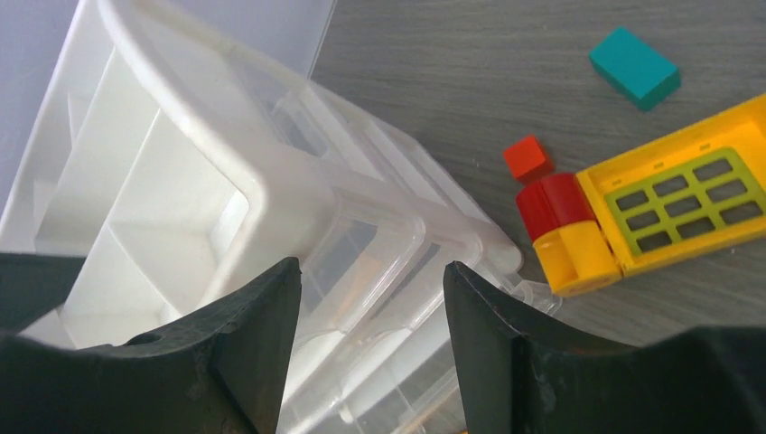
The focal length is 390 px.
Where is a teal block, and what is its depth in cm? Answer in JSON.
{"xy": [633, 66], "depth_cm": 24.5}
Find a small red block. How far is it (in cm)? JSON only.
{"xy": [527, 158], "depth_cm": 27.9}
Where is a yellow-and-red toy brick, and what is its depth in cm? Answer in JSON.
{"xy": [668, 208], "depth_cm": 23.8}
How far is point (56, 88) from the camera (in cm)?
22.0
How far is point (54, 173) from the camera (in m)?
0.242
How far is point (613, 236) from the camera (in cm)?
22.0
